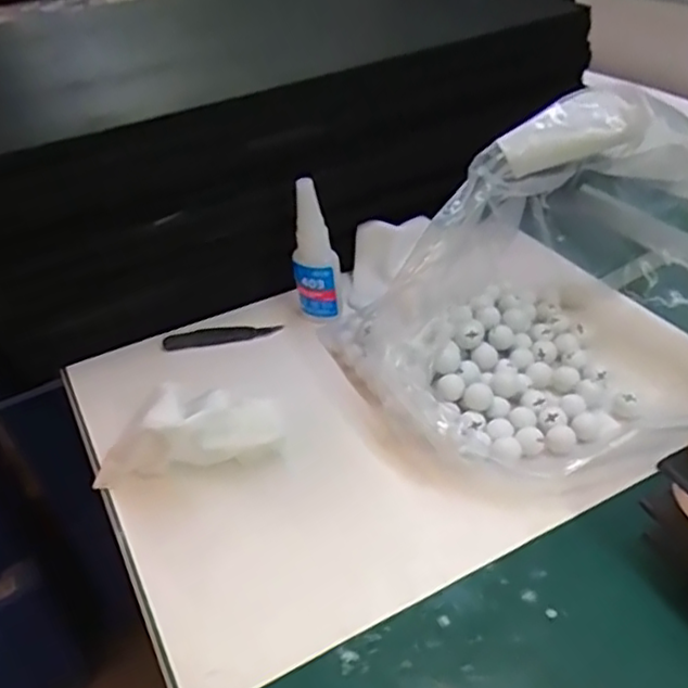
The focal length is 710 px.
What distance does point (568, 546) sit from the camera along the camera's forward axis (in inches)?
14.42

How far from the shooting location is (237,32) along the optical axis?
1.829 ft

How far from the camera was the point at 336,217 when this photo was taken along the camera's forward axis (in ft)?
1.81

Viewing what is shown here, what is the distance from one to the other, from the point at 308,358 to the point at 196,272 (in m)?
0.10

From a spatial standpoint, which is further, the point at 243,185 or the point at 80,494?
the point at 80,494

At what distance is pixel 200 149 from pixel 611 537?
34.1 cm

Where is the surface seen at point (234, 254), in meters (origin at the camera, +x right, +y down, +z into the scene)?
(-0.079, -0.065, 0.519)

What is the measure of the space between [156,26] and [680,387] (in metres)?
0.57

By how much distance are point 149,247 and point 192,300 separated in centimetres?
6.2

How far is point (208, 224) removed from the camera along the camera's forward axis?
0.50m

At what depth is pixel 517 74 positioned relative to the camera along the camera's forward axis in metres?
0.57

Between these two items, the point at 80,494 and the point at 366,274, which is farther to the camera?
the point at 80,494

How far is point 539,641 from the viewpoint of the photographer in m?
0.33

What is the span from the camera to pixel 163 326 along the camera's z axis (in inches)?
21.08

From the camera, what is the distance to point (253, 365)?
49.4cm

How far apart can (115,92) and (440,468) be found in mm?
341

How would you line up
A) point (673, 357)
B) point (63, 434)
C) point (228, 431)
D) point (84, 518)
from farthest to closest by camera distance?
point (84, 518), point (63, 434), point (673, 357), point (228, 431)

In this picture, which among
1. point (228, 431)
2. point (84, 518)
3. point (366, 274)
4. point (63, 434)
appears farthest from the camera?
point (84, 518)

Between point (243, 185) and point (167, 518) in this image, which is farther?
point (243, 185)

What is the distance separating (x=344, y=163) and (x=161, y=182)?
0.14 meters

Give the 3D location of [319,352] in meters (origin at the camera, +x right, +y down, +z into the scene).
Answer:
(-0.018, 0.006, 0.514)

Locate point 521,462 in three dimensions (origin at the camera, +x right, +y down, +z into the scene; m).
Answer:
(0.099, 0.067, 0.401)

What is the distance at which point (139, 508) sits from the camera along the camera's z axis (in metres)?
0.42
